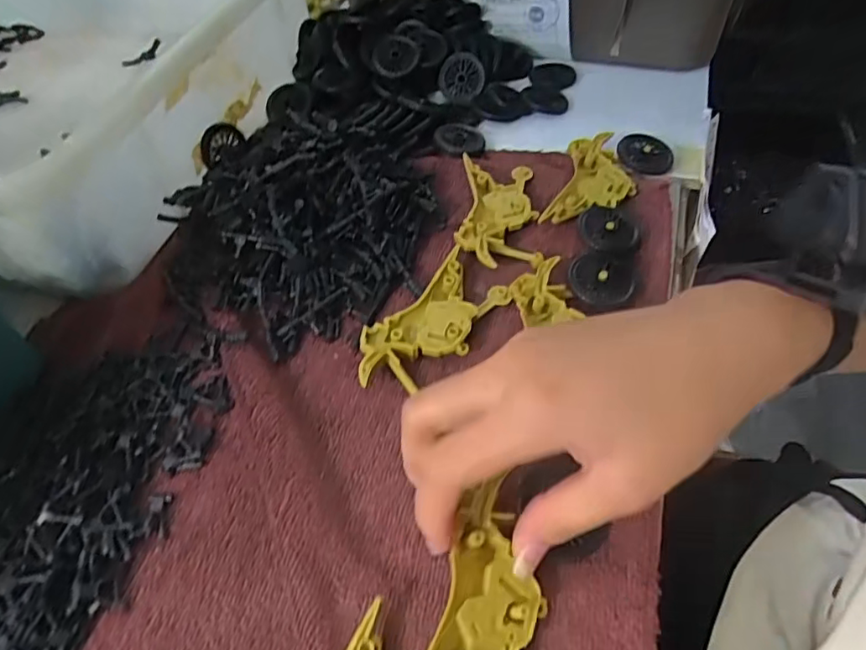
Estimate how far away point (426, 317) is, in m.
0.305
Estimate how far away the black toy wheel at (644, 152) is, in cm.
39.2
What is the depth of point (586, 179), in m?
0.362
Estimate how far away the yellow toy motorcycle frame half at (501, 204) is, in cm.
36.6
